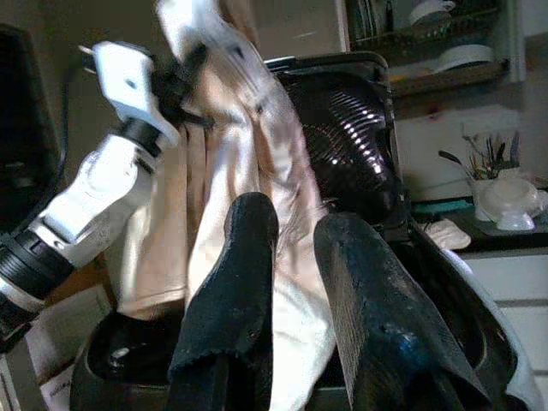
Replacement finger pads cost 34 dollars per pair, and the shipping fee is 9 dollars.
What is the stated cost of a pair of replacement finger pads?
A pair of replacement finger pads costs 34 dollars.
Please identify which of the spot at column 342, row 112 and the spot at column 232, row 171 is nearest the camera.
The spot at column 232, row 171
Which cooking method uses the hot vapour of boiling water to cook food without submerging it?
Steaming
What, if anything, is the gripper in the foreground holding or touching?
The gripper does not appear to be grasping anything, although pale fabric is visible behind and between its fingers.
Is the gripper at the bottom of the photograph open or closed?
The gripper is open, with a visible gap between its two fingers.
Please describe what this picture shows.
The picture shows two dark gripper fingers in front of a pale, peach-coloured cloth and a glossy black container, with a white and black robotic arm on the left and shelves, utensils and a counter in the background.
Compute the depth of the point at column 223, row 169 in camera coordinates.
38.1 cm
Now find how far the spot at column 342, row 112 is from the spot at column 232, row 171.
42.3 cm
